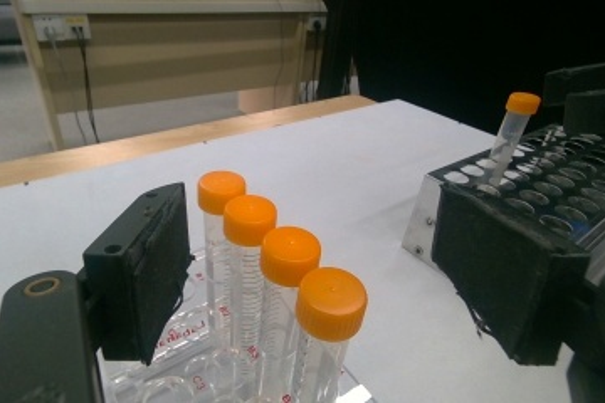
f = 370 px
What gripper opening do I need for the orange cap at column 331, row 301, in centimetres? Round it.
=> 2
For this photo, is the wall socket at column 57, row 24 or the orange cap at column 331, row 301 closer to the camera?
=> orange cap
